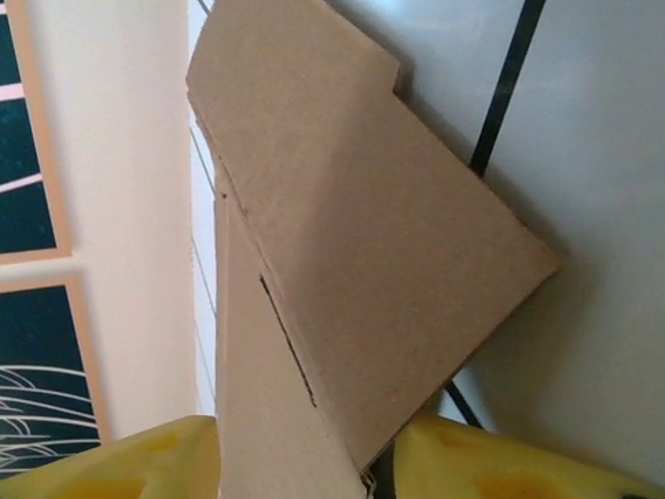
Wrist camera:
Relative to the camera, the surface at (52,267) sits at a depth of 18.3 inches.
From the camera's viewpoint, the closer of the surface at (309,223) and the surface at (392,402) is the surface at (392,402).
In camera coordinates, the surface at (142,101) has a depth of 15.7 inches.
From the lens, the surface at (634,294) is about 2.7 inches away.
Between the surface at (540,182) and the surface at (52,267), the distance is 18.7 inches.
The surface at (595,275) has a depth from the camera of 2.9 inches.
The photo places the surface at (540,182) at a depth of 3.2 inches.
